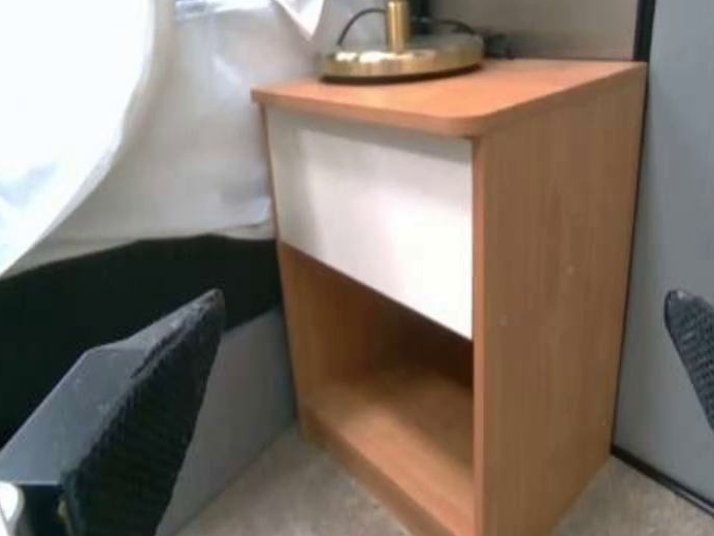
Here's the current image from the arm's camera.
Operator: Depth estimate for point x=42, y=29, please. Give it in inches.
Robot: Around 21.1 inches
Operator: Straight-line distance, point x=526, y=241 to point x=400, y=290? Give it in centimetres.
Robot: Around 14.6 centimetres
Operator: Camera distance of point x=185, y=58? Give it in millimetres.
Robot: Around 674 millimetres
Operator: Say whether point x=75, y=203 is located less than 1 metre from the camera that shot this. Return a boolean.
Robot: True
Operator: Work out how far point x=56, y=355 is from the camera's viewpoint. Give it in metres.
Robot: Around 0.640 metres
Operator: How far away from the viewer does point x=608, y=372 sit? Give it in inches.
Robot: Around 27.2 inches
